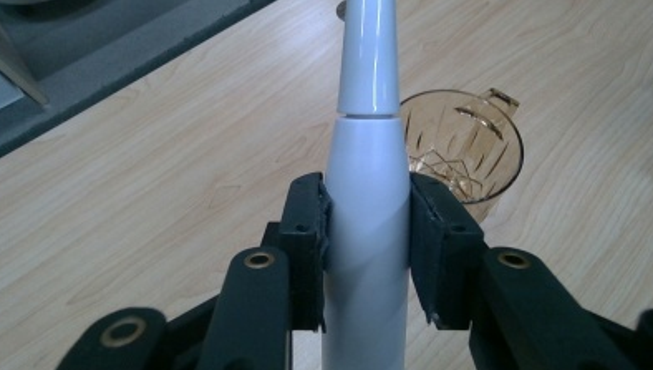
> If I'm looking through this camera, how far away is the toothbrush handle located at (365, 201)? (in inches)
3.6 in.
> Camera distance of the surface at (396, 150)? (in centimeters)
9.2 cm.
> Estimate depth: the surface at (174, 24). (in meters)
1.361 m.
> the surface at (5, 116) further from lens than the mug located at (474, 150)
Yes.
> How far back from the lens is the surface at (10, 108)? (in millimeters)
1165 mm.
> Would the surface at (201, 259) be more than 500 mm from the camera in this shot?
No.
